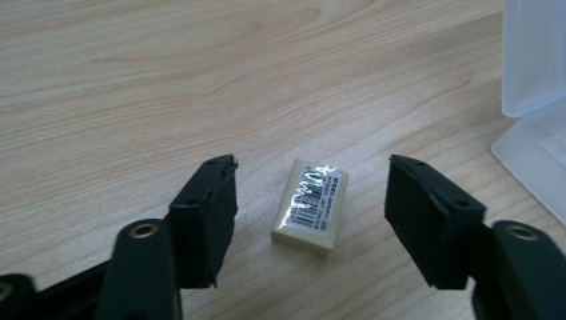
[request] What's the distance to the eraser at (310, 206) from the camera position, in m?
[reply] Approximately 0.108 m
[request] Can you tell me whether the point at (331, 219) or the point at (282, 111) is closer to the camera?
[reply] The point at (331, 219)
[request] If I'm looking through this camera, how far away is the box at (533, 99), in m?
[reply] Approximately 0.131 m
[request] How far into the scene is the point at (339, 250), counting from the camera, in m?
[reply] Approximately 0.113 m
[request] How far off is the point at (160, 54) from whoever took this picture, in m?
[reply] Approximately 0.164 m
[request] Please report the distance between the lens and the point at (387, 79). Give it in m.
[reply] Approximately 0.165 m
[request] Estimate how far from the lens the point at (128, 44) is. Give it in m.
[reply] Approximately 0.166 m
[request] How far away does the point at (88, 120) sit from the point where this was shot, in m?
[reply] Approximately 0.137 m
